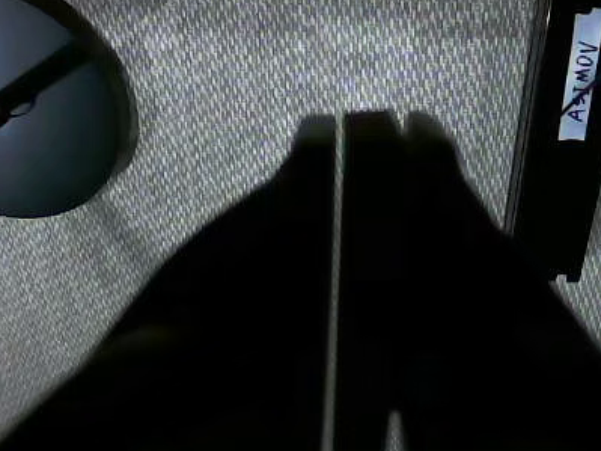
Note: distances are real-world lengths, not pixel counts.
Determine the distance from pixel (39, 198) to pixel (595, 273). 0.717 meters
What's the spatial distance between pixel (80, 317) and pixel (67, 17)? 0.465 meters
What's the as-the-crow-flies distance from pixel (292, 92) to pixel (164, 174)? 0.204 meters
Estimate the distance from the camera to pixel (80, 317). 1.212 meters
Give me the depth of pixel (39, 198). 1.063 meters
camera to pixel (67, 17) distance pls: 0.926 meters
